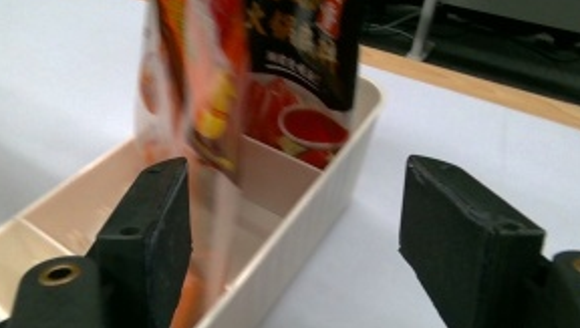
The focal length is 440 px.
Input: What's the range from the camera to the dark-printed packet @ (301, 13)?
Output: 233 millimeters.
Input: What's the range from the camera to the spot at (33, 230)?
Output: 231 millimeters.
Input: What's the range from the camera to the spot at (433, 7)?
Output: 1662 millimeters.
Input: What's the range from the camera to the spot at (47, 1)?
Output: 564 millimeters.
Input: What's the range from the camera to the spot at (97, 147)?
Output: 360 millimeters.
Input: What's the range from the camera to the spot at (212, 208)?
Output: 150 millimeters.
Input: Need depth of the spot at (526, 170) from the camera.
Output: 376 millimeters.
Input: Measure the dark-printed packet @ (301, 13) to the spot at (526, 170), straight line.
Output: 252 millimeters.
